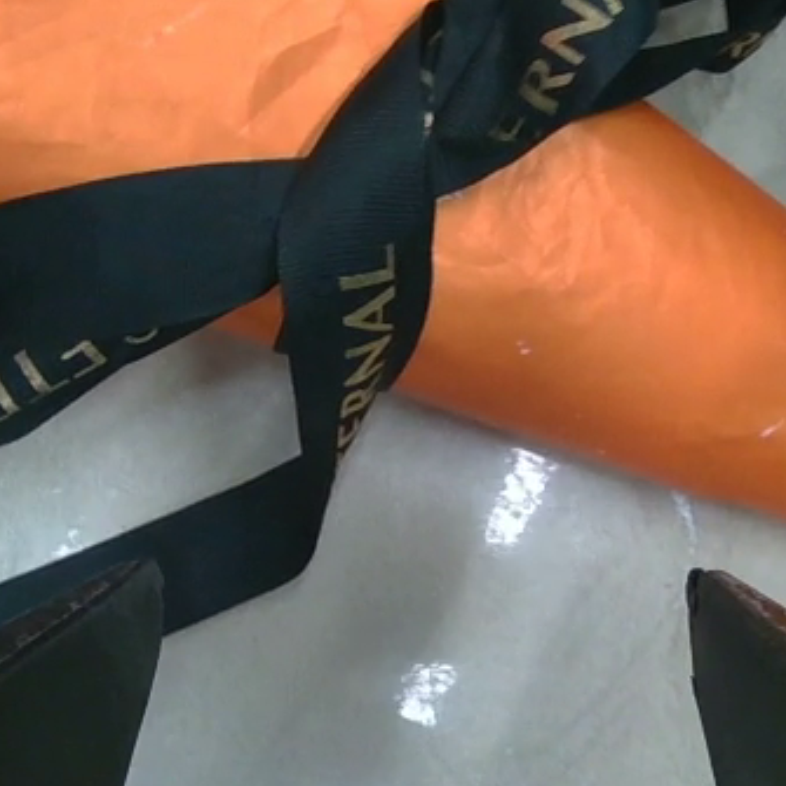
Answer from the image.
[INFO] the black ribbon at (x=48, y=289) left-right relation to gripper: left
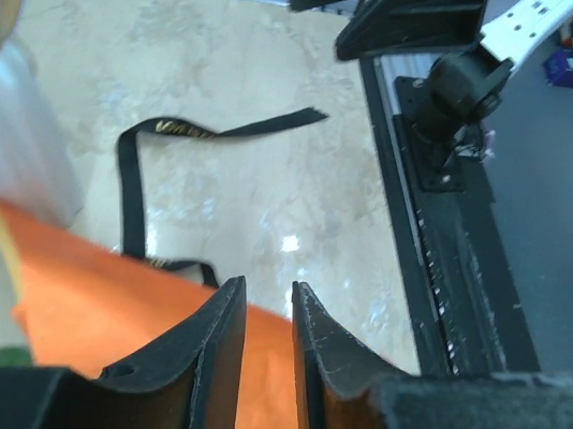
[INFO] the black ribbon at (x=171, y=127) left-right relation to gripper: left
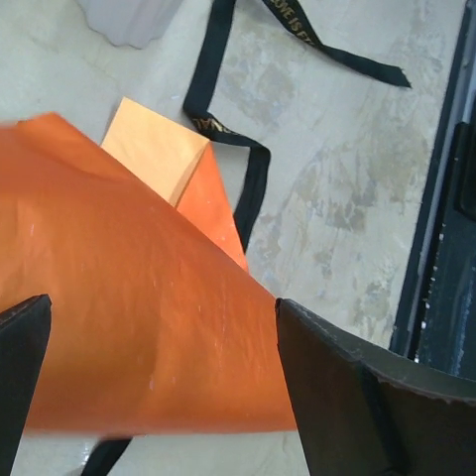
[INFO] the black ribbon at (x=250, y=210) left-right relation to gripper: right
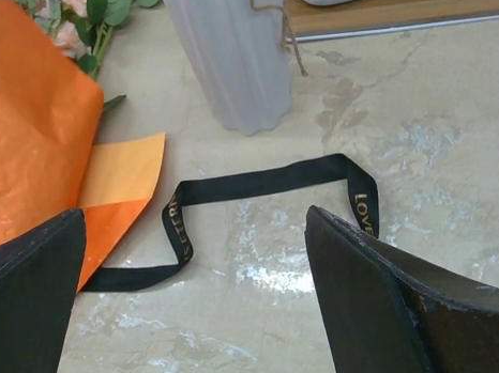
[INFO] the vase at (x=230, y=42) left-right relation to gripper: right
